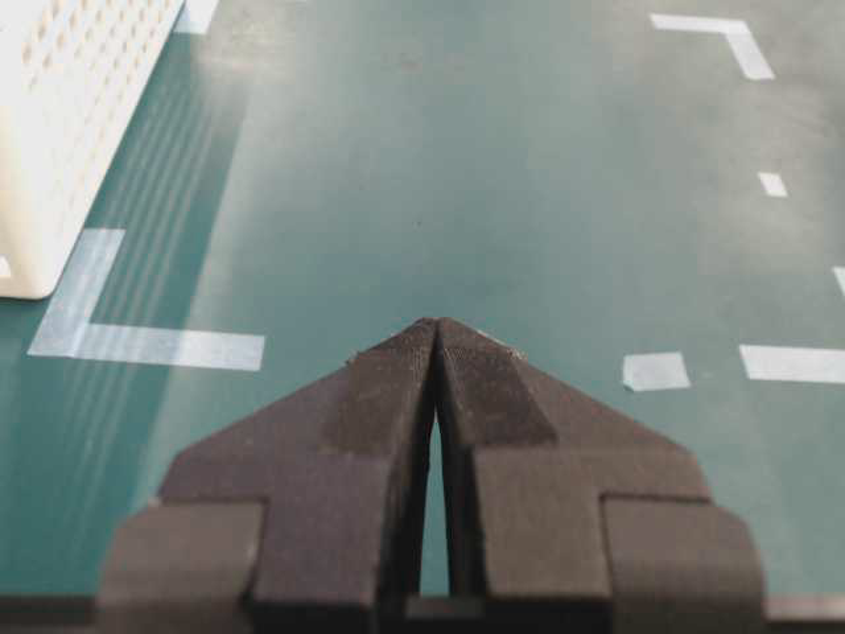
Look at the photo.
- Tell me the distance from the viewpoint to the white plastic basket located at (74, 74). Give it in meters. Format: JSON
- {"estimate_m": 0.326}
